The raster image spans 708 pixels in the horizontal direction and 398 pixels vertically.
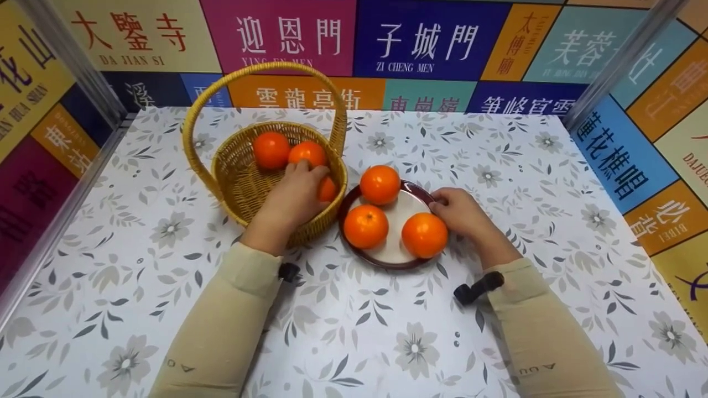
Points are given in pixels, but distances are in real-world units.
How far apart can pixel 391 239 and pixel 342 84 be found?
1.364 ft

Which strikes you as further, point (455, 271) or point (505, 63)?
point (505, 63)

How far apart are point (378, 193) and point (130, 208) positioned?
0.489 metres

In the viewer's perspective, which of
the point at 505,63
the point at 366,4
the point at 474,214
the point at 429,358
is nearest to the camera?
the point at 429,358

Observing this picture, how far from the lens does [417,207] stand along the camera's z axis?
58.6 centimetres

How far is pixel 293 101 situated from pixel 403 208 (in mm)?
409

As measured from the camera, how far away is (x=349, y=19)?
603 mm

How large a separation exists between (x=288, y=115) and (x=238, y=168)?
0.217m

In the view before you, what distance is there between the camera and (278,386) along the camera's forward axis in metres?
0.411

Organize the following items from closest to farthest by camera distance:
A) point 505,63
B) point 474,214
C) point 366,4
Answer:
point 474,214 → point 366,4 → point 505,63

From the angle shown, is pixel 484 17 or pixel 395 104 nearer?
pixel 484 17

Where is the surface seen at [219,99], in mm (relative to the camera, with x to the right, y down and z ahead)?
(-329, -268, 749)

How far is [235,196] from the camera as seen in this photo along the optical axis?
0.588 metres

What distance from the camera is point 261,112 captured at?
2.479 feet

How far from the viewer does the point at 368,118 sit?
75.8 centimetres

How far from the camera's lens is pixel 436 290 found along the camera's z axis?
1.652ft

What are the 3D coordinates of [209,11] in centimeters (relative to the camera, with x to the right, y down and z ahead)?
(-27.9, -38.9, 59.0)

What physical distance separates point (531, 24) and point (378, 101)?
14.05 inches

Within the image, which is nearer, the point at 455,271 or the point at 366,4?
the point at 455,271

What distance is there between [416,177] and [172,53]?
0.616 m

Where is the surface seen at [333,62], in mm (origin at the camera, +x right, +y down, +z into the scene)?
(-32, -329, 678)

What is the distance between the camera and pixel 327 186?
0.530 m

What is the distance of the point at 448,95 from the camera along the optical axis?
75.5 centimetres
